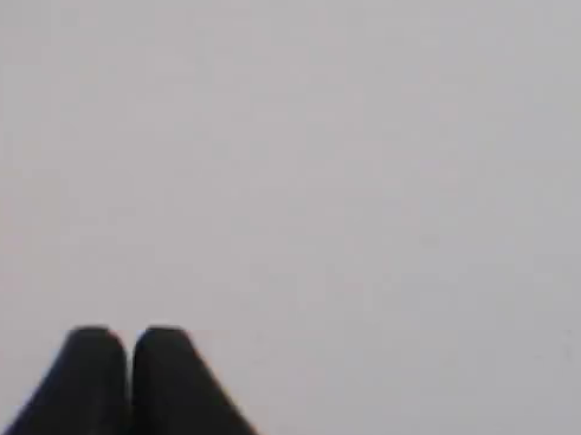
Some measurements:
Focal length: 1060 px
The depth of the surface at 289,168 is 51.8 cm.
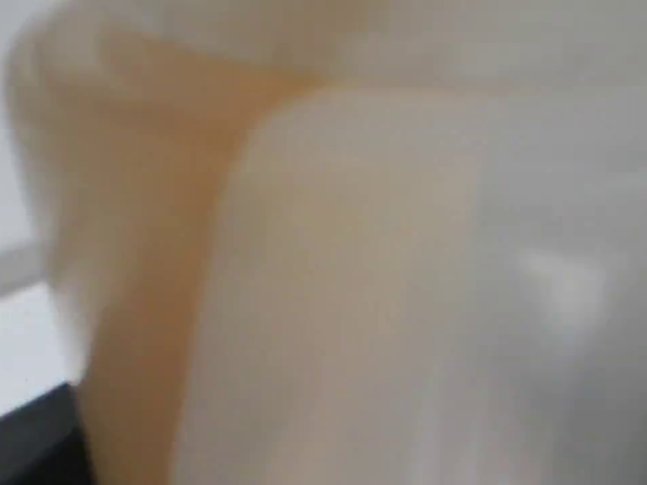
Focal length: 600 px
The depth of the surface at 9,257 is 29.4 cm.
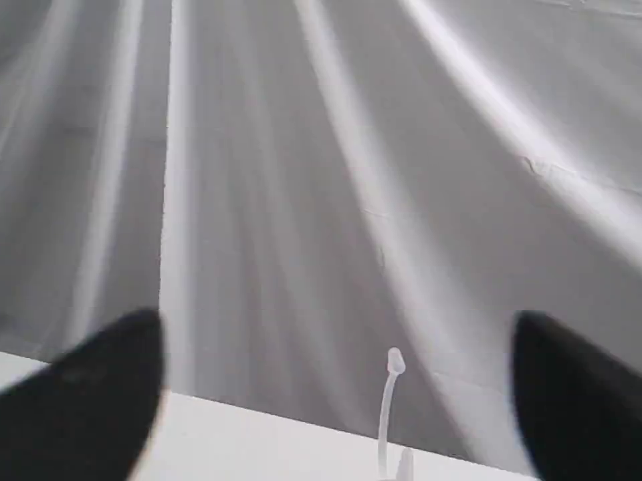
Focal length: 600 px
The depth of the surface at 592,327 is 102.5 cm.
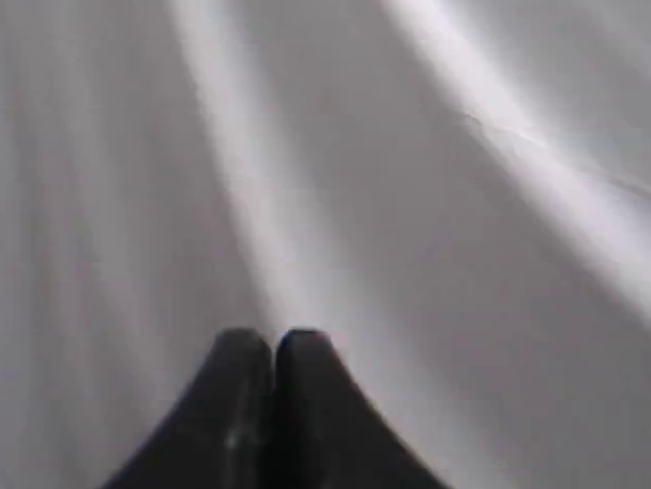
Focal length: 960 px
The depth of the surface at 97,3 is 93.7 cm.
